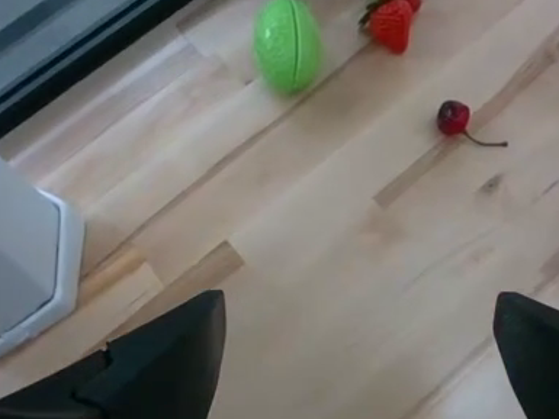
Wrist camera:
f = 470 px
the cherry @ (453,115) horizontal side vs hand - right
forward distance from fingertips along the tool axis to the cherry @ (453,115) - 0.233 metres
